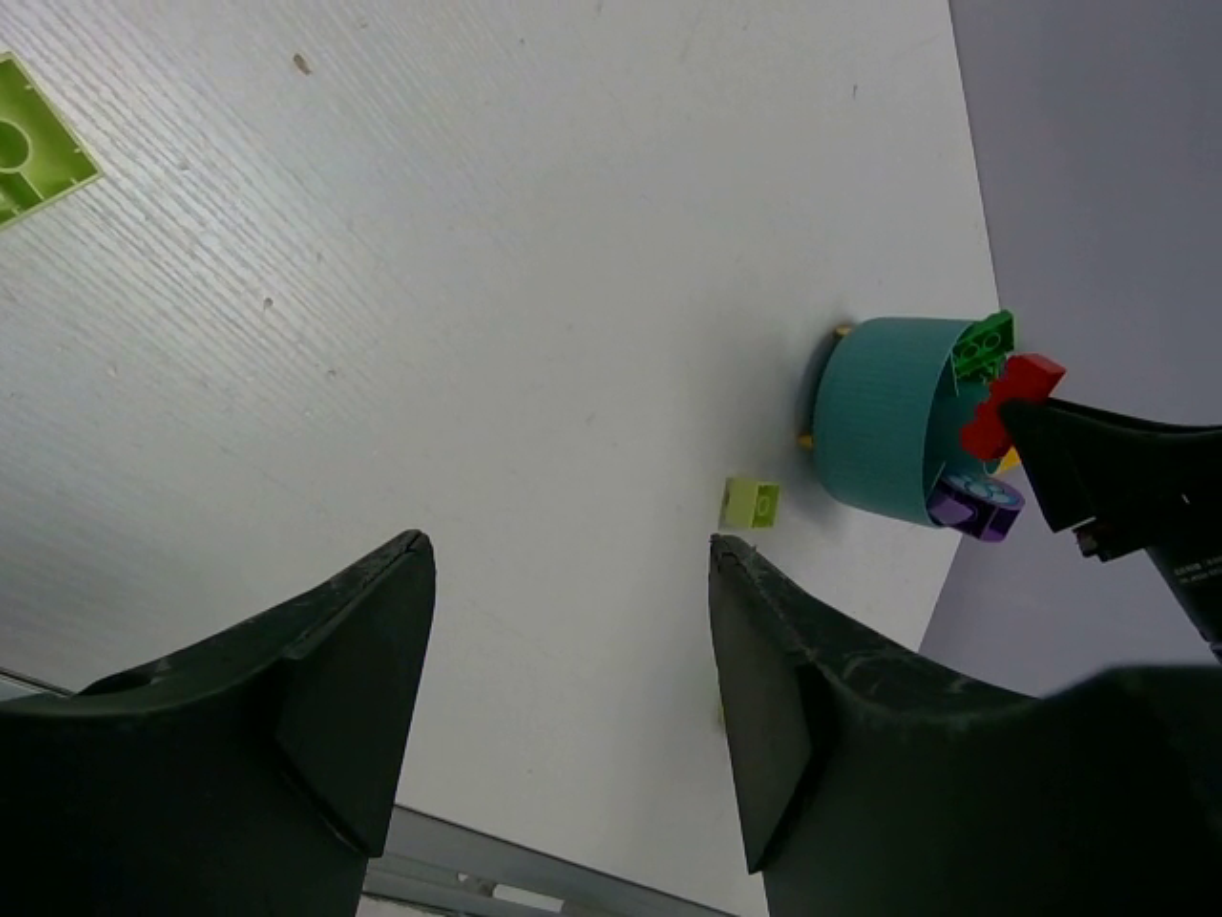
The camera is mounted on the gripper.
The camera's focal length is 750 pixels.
Question: Farther one, the lime plate or the bowl?
Answer: The bowl

Question: For my lab report, what is the width of the lime brick (mm)?
Answer: 37 mm

Question: What's the range from the camera to the lime brick (mm)?
Answer: 480 mm

